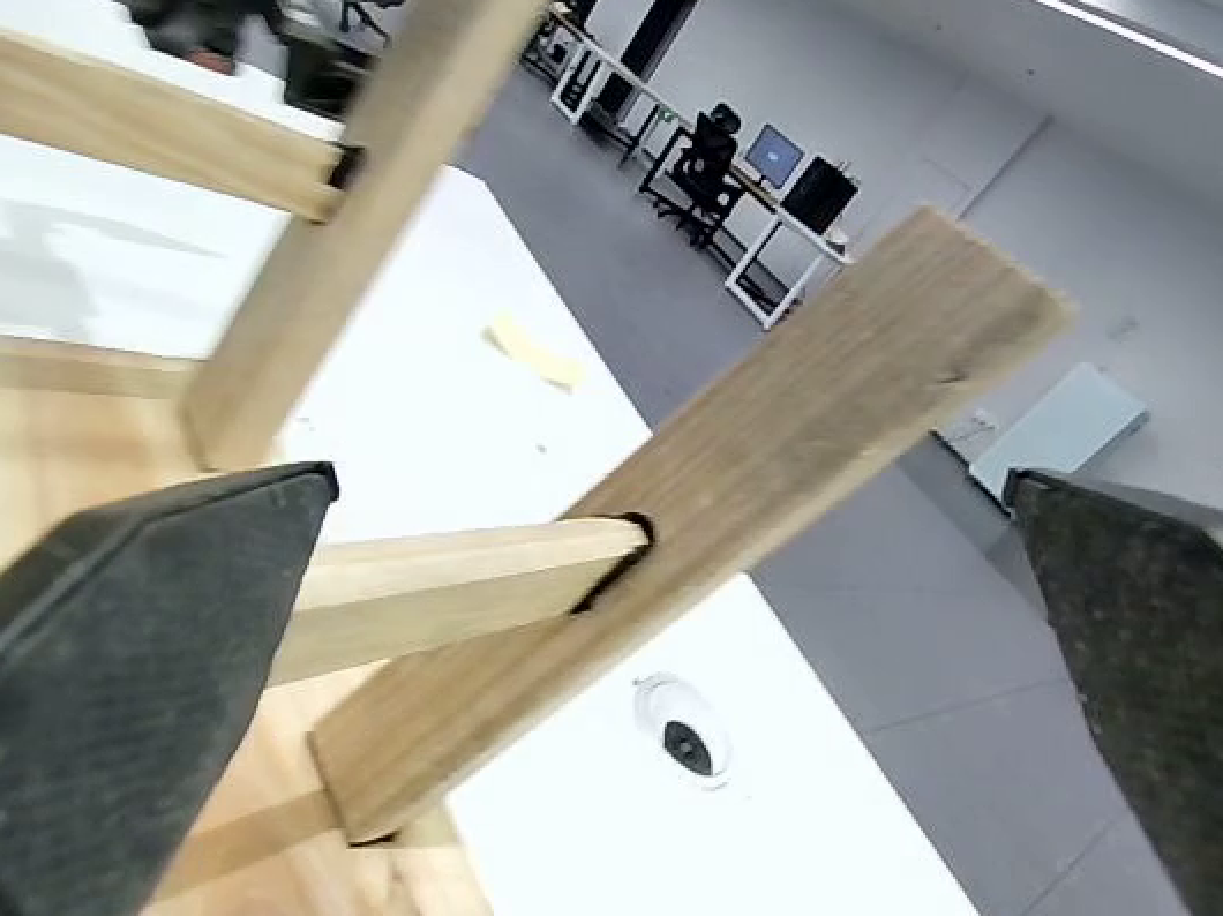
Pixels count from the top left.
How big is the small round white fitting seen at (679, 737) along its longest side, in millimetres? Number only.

59

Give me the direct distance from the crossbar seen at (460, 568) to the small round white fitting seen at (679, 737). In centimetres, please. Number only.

21.6

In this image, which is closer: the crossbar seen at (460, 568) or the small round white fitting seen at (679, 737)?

crossbar

